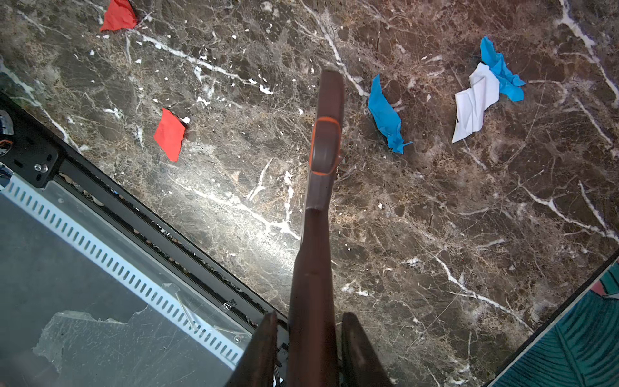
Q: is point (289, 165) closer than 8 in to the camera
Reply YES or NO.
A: NO.
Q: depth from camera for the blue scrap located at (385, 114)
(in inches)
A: 11.9 in.
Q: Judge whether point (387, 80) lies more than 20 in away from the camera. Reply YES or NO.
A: NO.
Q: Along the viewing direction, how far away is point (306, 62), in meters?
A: 0.308 m.
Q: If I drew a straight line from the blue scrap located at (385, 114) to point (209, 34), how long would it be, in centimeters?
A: 27.1 cm.
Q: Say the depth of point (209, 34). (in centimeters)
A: 30.8 cm.
